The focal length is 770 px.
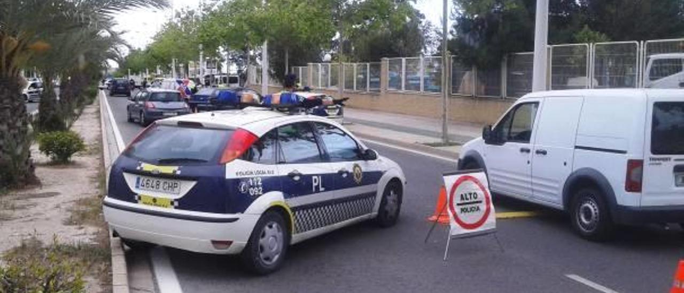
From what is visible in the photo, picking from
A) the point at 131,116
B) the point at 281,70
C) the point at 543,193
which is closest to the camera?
the point at 543,193

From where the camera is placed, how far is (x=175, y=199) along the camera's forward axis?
22.3 ft

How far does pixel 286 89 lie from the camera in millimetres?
15852

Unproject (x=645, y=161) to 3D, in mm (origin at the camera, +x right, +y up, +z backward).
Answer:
(3170, -159, -7988)

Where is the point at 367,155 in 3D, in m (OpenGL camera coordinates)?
(0.29, -0.10, -8.71)

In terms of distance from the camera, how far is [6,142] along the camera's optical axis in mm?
11711

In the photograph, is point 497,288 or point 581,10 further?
point 581,10

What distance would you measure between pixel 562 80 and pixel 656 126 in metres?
15.7

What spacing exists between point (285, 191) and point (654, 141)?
3.94 metres

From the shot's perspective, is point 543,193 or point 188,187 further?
point 543,193

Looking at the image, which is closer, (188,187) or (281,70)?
(188,187)

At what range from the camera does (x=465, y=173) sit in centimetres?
802

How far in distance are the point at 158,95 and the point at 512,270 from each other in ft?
74.2

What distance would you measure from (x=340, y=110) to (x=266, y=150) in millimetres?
18206

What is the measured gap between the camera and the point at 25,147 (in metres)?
11.9

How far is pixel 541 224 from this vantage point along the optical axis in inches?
378

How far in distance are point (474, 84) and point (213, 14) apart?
17390 mm

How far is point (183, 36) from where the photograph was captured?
60.3 metres

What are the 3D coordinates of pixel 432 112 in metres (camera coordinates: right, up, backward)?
(3.64, 1.39, -30.77)

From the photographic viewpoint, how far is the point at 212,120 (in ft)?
24.3

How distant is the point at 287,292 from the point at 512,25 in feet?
68.1

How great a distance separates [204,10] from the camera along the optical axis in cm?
4897

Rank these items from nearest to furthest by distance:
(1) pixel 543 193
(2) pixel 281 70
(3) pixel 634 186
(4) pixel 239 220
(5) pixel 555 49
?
(4) pixel 239 220
(3) pixel 634 186
(1) pixel 543 193
(5) pixel 555 49
(2) pixel 281 70
